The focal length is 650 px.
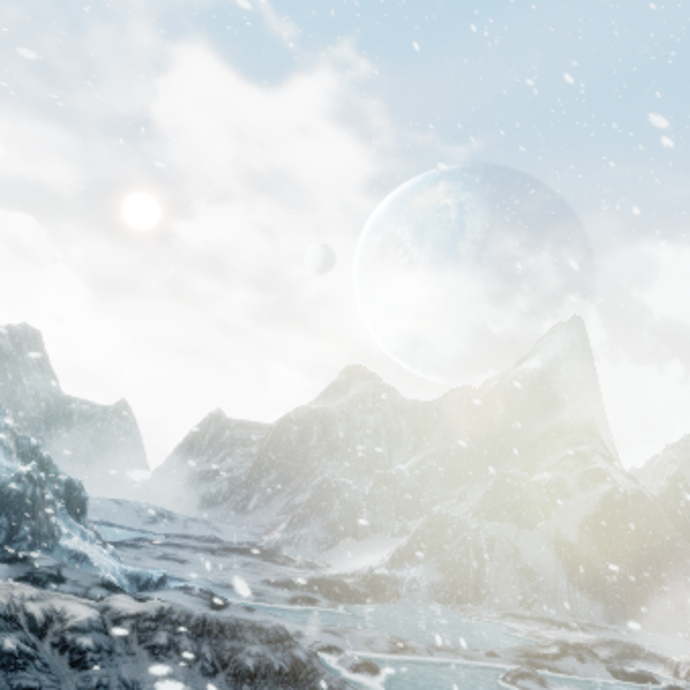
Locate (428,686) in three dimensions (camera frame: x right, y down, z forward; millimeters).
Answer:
(2149, 8556, 15761)

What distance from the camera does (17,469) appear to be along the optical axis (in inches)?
841

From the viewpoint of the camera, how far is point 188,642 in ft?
31.1

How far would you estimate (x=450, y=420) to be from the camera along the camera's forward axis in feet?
250

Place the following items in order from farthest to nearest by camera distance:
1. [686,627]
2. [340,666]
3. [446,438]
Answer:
1. [446,438]
2. [686,627]
3. [340,666]

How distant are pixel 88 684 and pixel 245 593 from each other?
58.6 feet

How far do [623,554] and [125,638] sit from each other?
43828 mm

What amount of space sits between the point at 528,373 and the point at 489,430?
1073 centimetres

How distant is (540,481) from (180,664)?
49.8 meters

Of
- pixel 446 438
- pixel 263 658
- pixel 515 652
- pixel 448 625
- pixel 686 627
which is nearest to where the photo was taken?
pixel 263 658

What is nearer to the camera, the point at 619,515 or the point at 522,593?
the point at 522,593

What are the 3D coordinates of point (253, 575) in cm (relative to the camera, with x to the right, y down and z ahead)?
(-435, 1156, 3245)

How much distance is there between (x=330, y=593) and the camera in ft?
97.8

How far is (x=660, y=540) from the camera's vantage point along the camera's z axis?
152 ft

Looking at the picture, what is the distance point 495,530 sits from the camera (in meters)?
48.0

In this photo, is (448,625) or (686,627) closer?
(448,625)

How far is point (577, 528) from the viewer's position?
4771 centimetres

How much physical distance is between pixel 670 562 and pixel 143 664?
152ft

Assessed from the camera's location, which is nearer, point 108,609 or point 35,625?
point 35,625

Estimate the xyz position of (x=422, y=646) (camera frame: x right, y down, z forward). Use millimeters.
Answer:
(2430, 9172, 19215)

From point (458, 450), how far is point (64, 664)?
203ft

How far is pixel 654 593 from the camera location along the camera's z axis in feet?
140

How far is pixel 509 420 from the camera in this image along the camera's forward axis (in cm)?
6928
